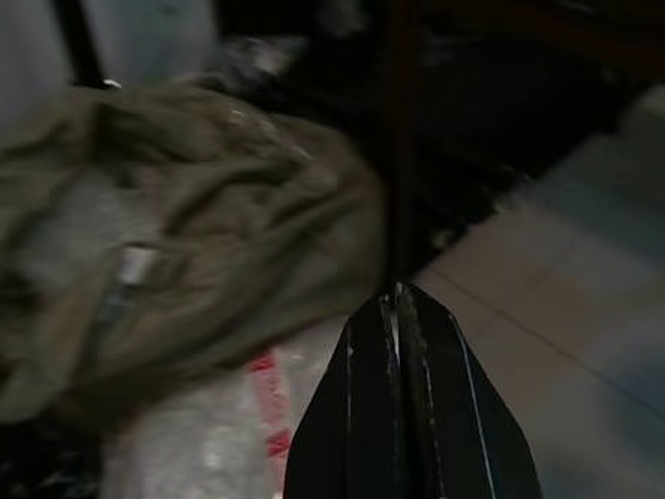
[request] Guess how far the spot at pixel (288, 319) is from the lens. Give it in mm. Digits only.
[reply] 722
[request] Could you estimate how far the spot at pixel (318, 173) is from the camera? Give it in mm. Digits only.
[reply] 769
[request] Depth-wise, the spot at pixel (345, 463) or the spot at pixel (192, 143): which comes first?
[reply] spot at pixel (345, 463)
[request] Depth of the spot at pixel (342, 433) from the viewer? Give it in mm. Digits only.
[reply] 78
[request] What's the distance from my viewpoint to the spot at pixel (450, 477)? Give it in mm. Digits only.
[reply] 70
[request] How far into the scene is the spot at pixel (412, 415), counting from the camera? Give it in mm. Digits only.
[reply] 79
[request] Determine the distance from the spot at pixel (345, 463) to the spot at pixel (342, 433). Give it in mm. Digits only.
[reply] 4
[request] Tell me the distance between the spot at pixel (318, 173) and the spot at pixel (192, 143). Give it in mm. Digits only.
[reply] 174
